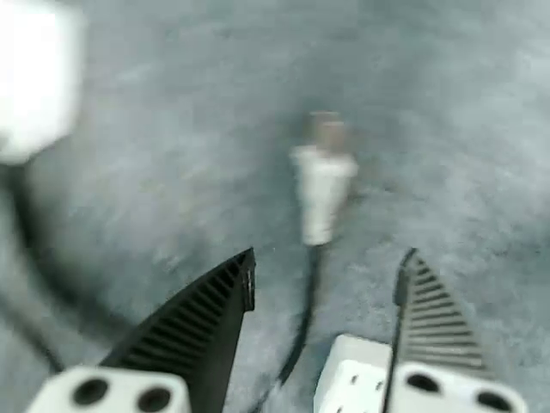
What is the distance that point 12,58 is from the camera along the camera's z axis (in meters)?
0.129

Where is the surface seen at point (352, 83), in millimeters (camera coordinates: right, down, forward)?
(29, -46, 144)

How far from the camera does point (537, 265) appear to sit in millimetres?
168

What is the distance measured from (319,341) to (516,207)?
0.351 ft

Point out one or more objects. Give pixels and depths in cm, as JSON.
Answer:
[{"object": "white two-prong plug", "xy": [323, 185], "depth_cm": 16.1}, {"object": "white outlet socket", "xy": [361, 387], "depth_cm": 17.8}]

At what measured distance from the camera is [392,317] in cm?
18.6

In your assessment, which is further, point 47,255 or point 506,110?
point 47,255

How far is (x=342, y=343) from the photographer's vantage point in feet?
0.591

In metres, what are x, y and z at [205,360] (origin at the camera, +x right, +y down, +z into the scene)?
(-0.015, 0.034, 0.086)

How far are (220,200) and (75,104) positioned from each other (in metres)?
0.067

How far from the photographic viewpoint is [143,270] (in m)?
0.181

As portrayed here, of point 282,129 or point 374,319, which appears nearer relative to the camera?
point 282,129

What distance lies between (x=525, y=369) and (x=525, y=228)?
8.2 centimetres

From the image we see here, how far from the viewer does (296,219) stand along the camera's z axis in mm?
168

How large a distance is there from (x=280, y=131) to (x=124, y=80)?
2.44 inches

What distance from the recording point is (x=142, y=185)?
0.537 ft

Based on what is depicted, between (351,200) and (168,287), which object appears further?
(168,287)

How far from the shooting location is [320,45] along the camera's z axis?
0.456ft
